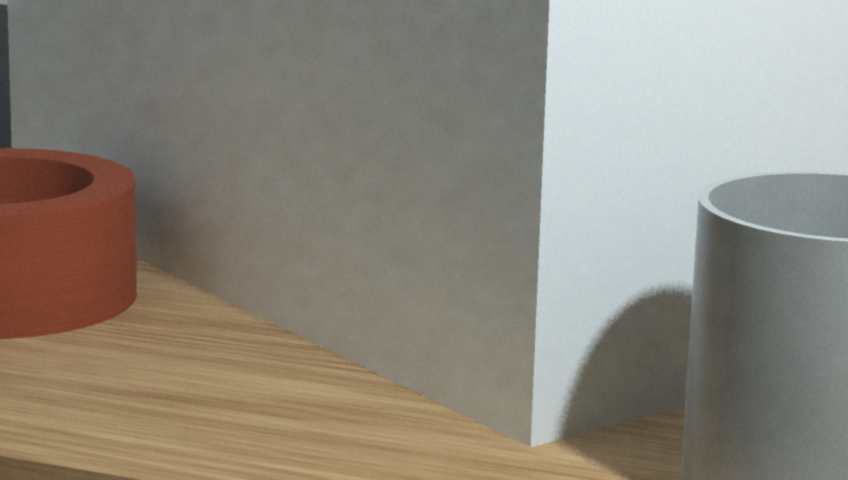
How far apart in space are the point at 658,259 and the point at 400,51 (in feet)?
0.370

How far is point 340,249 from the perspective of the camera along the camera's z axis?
74.5 centimetres

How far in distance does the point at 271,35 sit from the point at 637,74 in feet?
0.533

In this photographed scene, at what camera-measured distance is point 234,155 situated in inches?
31.30

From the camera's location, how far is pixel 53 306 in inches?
30.21

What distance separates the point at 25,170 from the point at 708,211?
34.3 centimetres

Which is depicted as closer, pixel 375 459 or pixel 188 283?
pixel 375 459

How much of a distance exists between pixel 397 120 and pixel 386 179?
2.3 centimetres

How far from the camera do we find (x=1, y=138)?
439.1 centimetres

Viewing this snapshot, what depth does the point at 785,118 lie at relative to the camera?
0.709m

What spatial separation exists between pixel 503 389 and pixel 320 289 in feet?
0.356

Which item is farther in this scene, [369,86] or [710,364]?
[369,86]

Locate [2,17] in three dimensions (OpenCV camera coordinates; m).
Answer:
(-1.210, -0.639, 5.863)

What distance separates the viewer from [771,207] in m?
0.650

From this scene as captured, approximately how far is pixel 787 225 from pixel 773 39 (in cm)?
7.6

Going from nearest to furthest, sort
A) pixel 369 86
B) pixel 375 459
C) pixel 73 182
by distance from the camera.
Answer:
pixel 375 459 → pixel 369 86 → pixel 73 182

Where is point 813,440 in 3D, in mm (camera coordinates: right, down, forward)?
(112, 58, 589)

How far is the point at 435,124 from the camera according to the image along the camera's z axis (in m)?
0.687

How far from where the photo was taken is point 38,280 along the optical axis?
2.499 ft

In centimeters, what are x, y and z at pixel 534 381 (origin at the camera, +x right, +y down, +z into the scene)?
(3.6, 4.6, 66.5)

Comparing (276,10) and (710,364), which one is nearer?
(710,364)

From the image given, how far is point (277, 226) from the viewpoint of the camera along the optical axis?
77.7cm

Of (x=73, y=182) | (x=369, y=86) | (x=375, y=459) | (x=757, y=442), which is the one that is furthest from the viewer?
(x=73, y=182)
